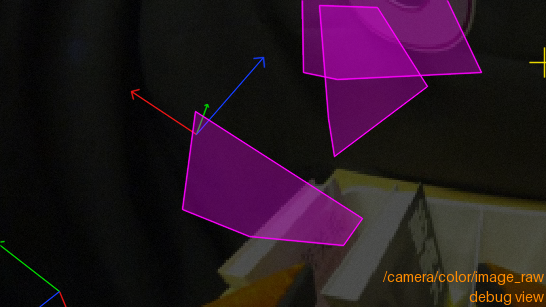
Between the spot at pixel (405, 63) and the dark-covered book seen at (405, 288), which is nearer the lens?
The dark-covered book seen at (405, 288).
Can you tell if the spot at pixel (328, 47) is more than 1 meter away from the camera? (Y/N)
N.
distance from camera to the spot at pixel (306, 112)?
0.613 meters.
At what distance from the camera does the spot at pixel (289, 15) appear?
0.494 meters.
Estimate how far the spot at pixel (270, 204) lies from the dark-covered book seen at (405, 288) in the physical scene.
0.518 meters.
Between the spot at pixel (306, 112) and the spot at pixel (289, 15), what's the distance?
0.214 meters.
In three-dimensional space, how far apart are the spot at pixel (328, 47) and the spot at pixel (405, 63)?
0.136 meters.
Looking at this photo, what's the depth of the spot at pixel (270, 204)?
0.730 meters.
